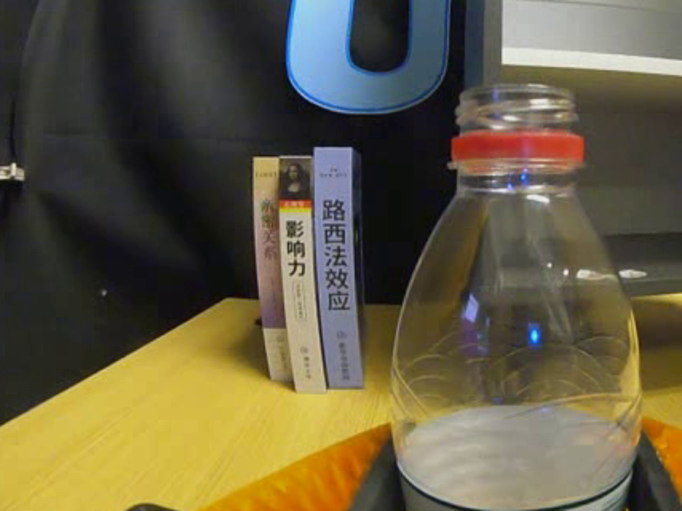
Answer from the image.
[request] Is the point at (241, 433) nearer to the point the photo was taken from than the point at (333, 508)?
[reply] no
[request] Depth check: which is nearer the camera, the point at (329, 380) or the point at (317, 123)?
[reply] point at (329, 380)
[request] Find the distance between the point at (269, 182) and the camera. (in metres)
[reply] 0.468
